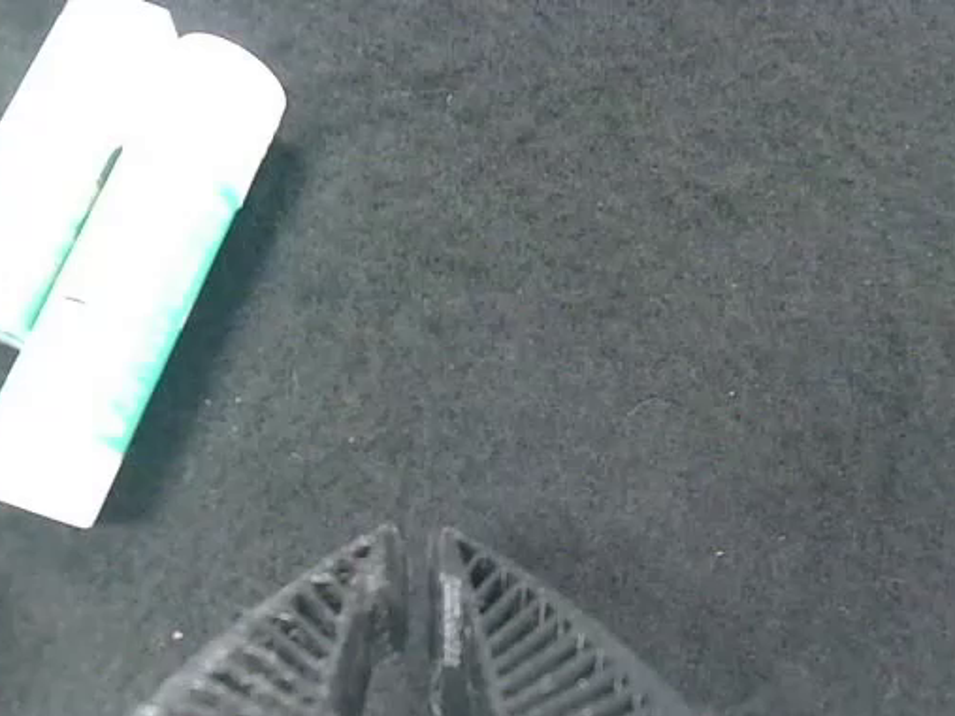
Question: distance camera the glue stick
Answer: 0.13 m

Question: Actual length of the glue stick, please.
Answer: 0.08 m

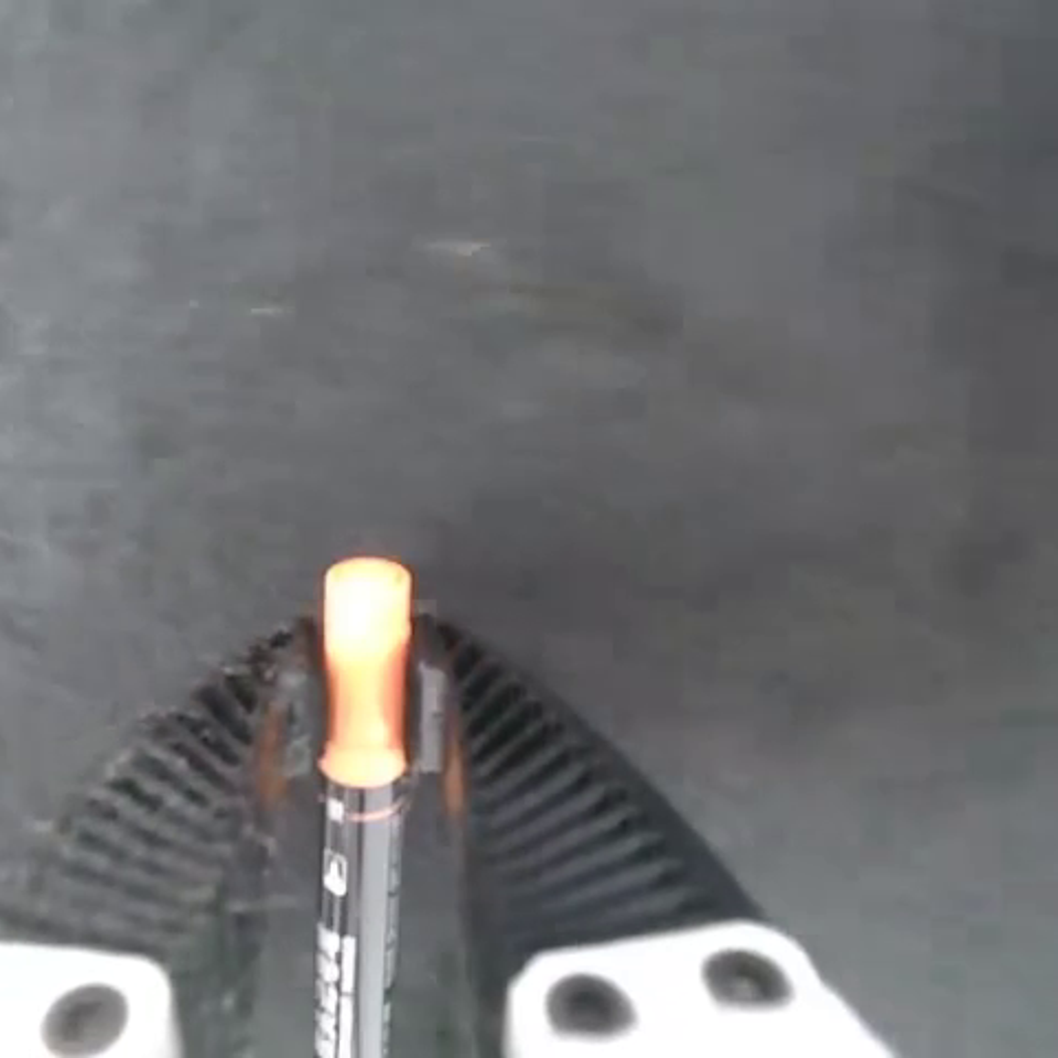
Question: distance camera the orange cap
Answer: 0.12 m

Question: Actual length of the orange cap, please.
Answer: 0.03 m

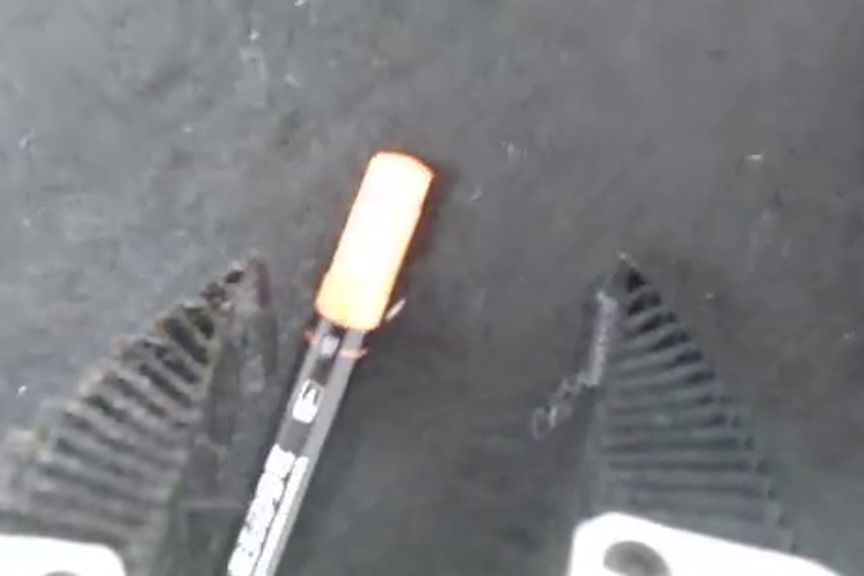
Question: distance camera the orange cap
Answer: 0.13 m

